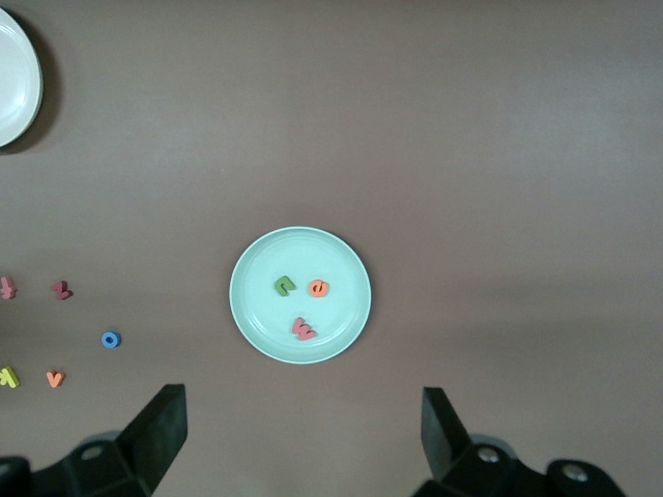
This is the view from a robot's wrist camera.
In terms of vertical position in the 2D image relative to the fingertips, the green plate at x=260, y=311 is further up.
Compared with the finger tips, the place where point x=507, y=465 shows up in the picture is lower.
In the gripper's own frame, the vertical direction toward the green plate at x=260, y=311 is down.
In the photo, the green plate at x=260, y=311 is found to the left of the gripper.
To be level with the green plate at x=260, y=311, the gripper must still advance 16.5 inches.
